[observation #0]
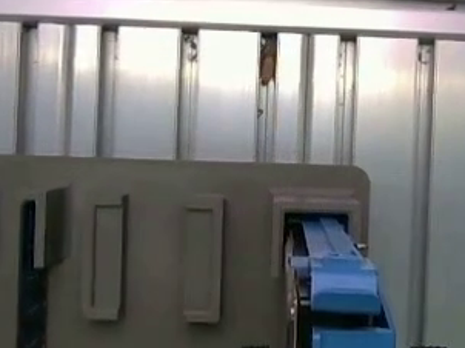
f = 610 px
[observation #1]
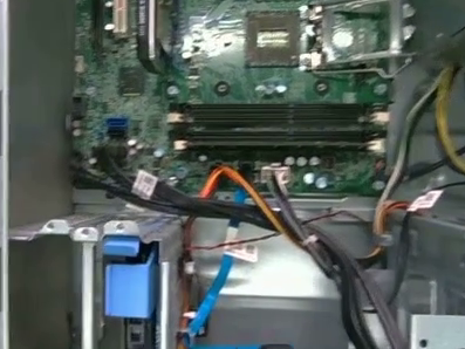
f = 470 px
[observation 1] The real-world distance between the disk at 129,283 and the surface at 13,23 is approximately 157 mm.
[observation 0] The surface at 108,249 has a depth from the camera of 301 mm.
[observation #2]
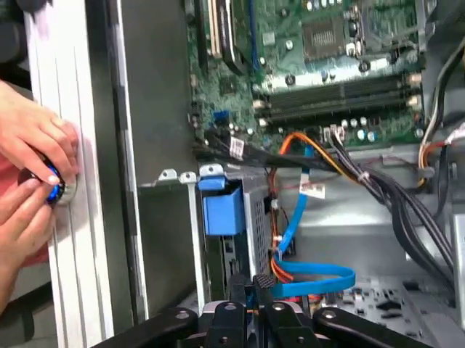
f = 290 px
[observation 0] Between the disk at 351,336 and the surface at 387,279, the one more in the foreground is the disk at 351,336.
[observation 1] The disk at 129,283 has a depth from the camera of 225 mm.
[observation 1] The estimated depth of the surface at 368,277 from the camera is 295 mm.
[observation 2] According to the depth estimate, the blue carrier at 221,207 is 199 mm from the camera.
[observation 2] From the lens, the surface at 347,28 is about 300 mm away.
